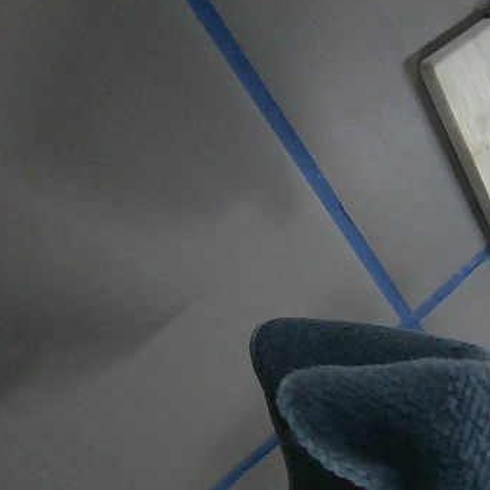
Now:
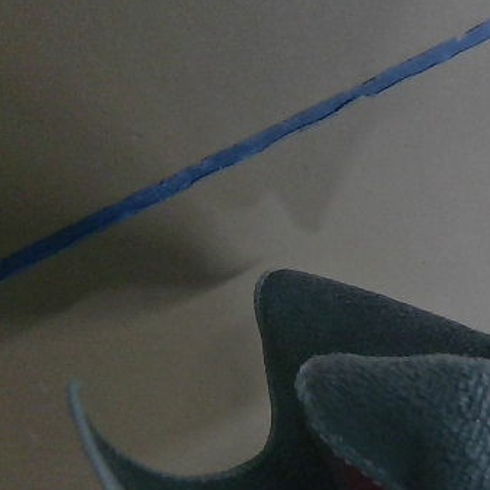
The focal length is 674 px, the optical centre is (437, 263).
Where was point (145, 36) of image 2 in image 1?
[126, 449]
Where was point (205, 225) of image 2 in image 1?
out of view
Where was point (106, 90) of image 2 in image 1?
out of view
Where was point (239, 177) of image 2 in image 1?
out of view
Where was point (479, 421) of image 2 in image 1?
moved
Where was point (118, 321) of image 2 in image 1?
out of view
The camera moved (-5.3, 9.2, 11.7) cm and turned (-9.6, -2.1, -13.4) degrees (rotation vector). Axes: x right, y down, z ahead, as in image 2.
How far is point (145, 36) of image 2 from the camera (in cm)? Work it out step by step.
Same point in image 1: (126, 449)
Lens distortion: small
Without the rotation = (126, 449) rotated by (9.6, 2.1, 13.4) degrees = (142, 260)
Parallax in y = 260 - 36 = 224 px
Pixels from centre = 260 - 263 = -3 px
Depth = (focal length × move down - pixels from centre × move ahead) / parallax = (674 × 9.2 - (-3) × 11.7) / 224 = (6200.8 - (-35.1)) / 224 = 6235.9 / 224 = 27.8 cm
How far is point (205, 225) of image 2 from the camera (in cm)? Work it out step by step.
Same point in image 1: out of view, so can't triangulate
Depth by eye ≈ 33.3 cm
